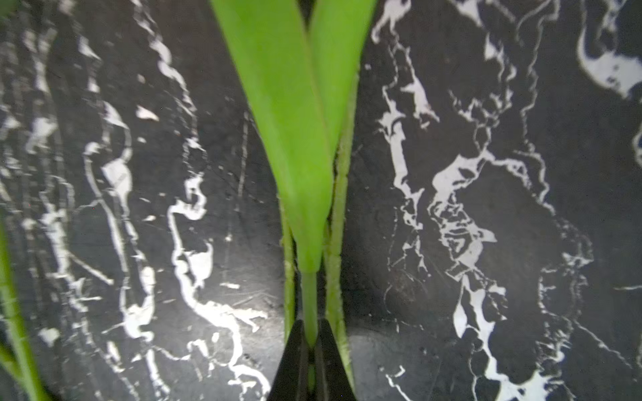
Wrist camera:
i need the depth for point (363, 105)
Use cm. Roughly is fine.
About 11 centimeters.

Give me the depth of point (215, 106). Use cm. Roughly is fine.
11 centimeters.

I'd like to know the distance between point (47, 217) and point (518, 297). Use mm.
I'd say 256 millimeters.

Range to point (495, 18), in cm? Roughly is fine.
10 centimeters from the camera.

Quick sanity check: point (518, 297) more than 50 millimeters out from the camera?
yes

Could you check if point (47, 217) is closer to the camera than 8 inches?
yes

